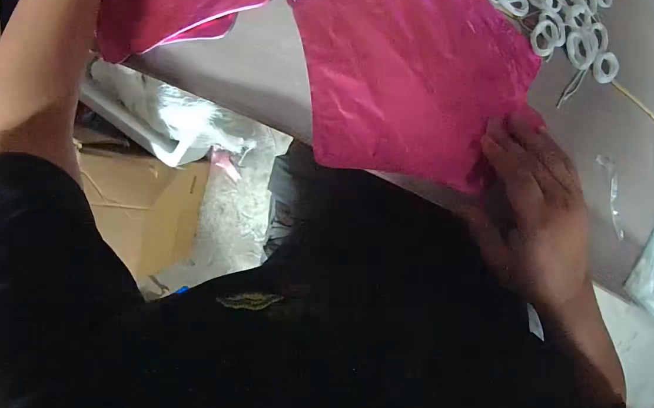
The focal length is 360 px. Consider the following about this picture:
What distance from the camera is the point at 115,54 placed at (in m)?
0.322

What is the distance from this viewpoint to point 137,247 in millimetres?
678

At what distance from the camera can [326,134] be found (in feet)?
1.057

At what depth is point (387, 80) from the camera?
310mm

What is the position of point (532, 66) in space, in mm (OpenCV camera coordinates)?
(208, -128, 296)

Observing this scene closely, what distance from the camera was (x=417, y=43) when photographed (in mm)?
305

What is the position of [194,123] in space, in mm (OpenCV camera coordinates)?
(-252, -153, 644)

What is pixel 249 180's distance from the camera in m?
1.112

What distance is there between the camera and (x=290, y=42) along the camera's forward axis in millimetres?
314

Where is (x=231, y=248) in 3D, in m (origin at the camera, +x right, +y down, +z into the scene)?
(-0.304, 0.144, 1.130)

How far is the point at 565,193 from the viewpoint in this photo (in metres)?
0.255

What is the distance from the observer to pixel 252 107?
0.323 m
